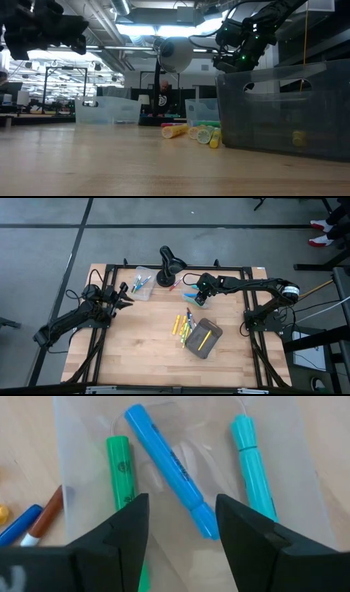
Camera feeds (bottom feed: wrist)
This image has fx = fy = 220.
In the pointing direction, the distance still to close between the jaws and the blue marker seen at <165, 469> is 55 mm.
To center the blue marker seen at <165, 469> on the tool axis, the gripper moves 8 mm left and 2 mm up.
